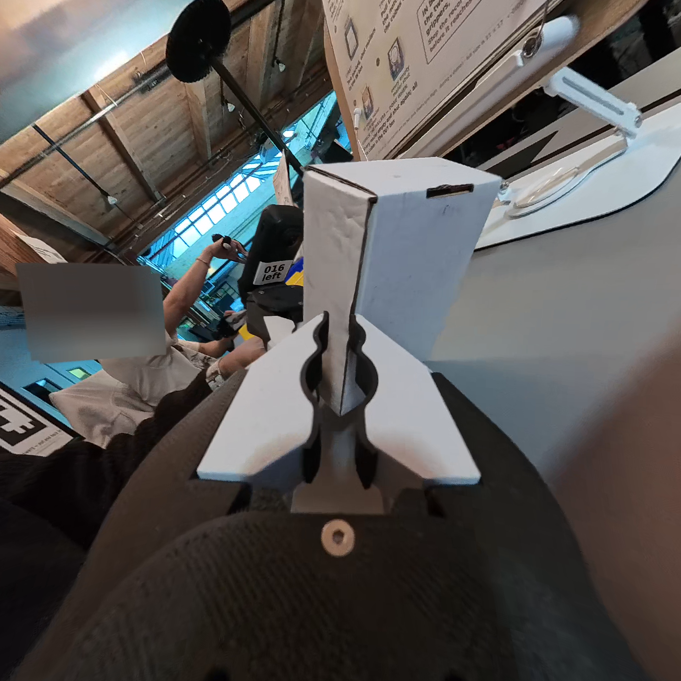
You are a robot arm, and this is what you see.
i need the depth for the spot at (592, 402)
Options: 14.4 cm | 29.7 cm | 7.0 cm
14.4 cm
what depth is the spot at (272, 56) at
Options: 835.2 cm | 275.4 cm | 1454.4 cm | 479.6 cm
479.6 cm
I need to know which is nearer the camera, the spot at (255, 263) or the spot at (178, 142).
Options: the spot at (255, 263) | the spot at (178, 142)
the spot at (255, 263)
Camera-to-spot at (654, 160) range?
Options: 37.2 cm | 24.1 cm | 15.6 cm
24.1 cm
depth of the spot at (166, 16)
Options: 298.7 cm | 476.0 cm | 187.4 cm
187.4 cm
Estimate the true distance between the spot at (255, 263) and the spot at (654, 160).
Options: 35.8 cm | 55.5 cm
35.8 cm
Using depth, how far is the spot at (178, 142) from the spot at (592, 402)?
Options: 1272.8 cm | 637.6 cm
637.6 cm
